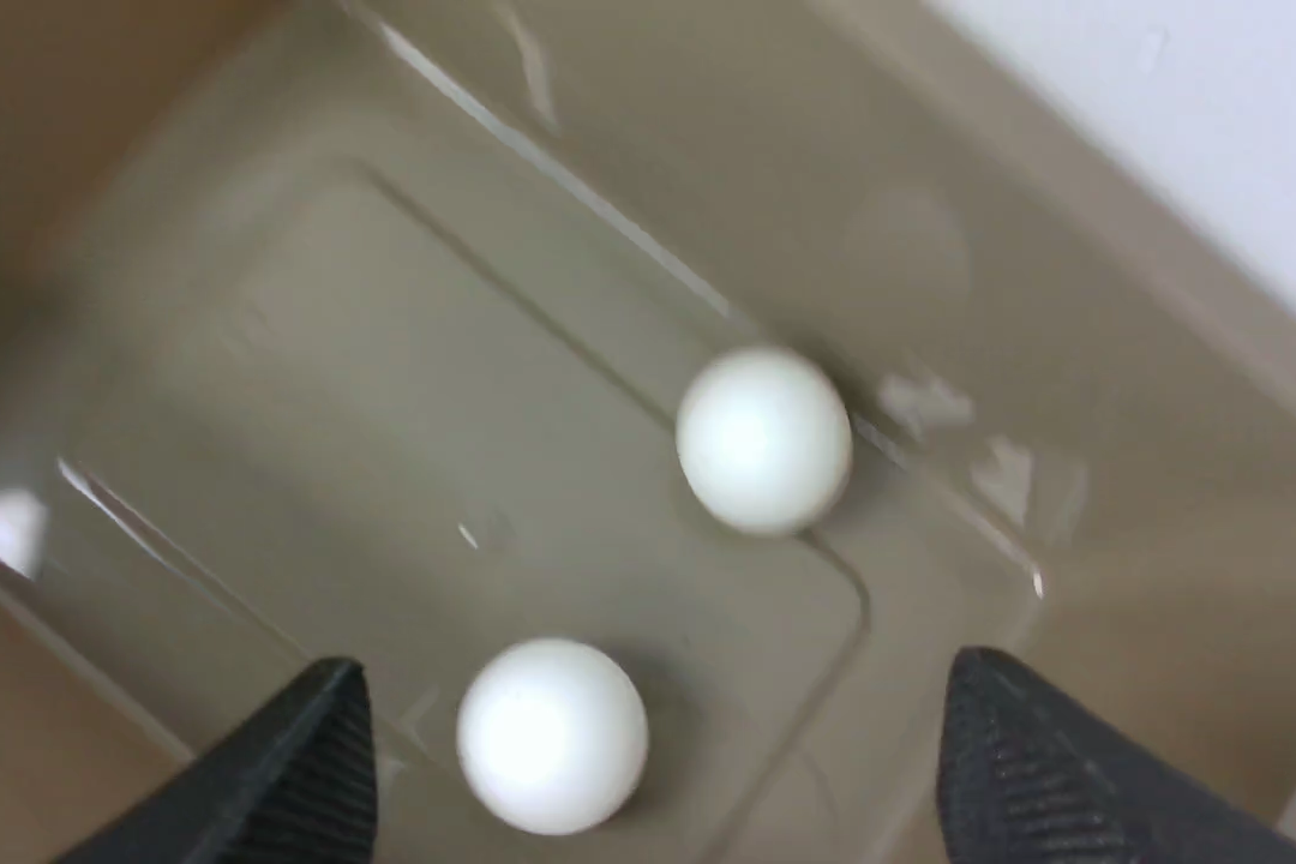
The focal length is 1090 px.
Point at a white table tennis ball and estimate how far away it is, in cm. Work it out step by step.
Pixel: (555, 721)
Opposite edges: (457, 736), (647, 736)
Size in the image = 647 − 457 = 190 px
Actual size ≈ 4.0 cm
Distance = focal length × actual size ÷ size in the image = 1090 × 4.0 ÷ 190 = 22.9 cm
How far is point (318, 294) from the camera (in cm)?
27.2
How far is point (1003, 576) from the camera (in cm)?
28.2
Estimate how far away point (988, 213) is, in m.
0.209
